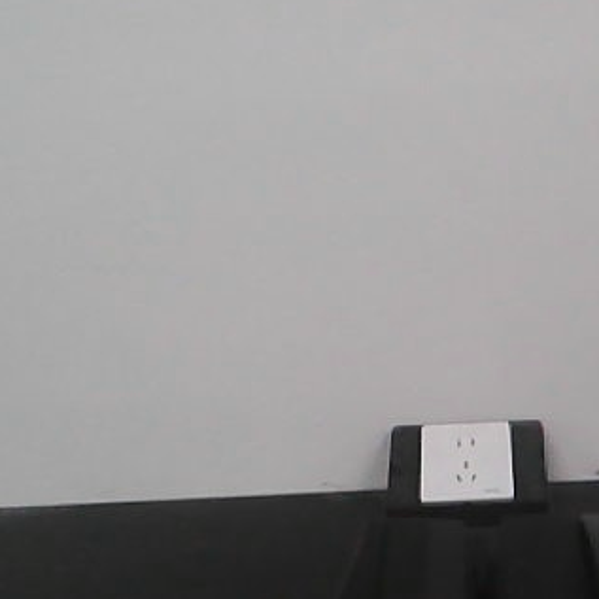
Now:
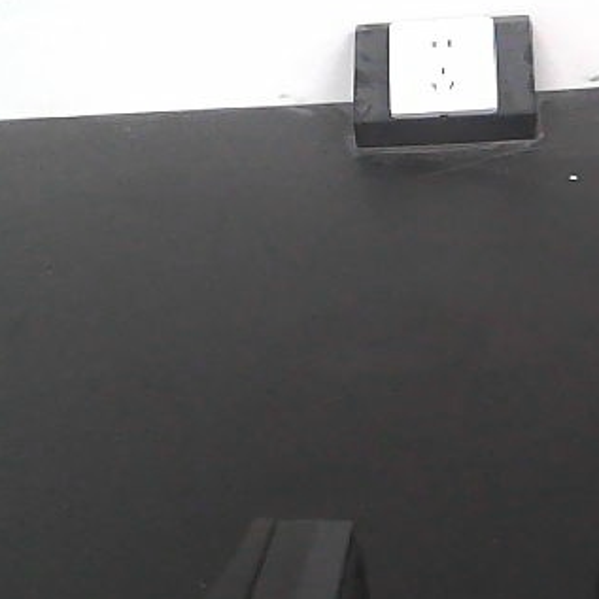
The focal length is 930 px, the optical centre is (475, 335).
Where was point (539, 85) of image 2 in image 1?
[551, 478]
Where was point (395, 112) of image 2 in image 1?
[424, 499]
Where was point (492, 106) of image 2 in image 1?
[509, 495]
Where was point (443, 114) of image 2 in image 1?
[466, 502]
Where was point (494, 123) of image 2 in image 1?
[510, 510]
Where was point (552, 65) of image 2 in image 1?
[563, 460]
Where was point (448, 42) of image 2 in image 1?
[472, 441]
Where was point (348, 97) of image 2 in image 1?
[383, 485]
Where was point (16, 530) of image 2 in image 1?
out of view
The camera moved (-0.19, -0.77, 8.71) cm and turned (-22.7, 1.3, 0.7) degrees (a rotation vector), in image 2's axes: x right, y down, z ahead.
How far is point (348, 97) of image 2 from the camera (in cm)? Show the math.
Same point in image 1: (383, 485)
Lens distortion: small
Without the rotation = (383, 485) rotated by (22.7, -1.3, -0.7) degrees = (359, 112)
Shift in y = 112 - 97 = 15 px
Pixels from centre = 112 - 335 = -223 px
Depth = (focal length * move down - pixels from centre * move ahead) / shift = (930 * (-0.77) - (-223) * 8.71) / 15 = (-716.1 - (-1942.33)) / 15 = 1226.23 / 15 = 81.7 cm
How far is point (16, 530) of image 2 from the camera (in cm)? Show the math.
Same point in image 1: out of view, so can't triangulate
Depth by eye ≈ 46.1 cm
